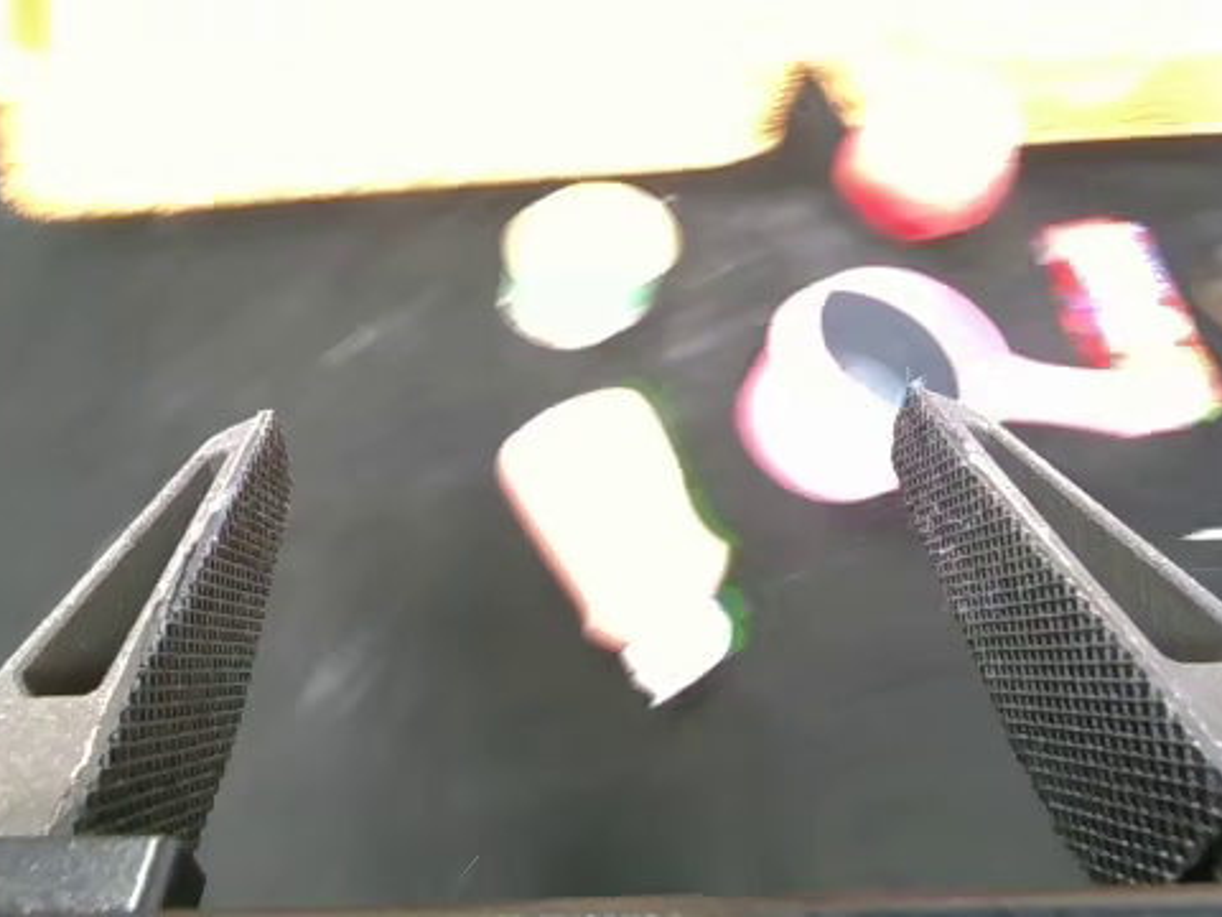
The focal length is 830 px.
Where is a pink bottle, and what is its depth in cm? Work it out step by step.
Position in the image: (612, 531)
Endpoints: (553, 409), (708, 672)
Size in the image = √((708 - 553)² + (672 - 409)²) = 305 px
Real size ≈ 11.4 cm
Depth = focal length · real size / size in the image = 830 · 11.4 / 305 = 31.0 cm
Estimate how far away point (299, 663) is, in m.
0.288
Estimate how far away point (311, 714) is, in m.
0.280
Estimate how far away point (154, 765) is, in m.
0.080
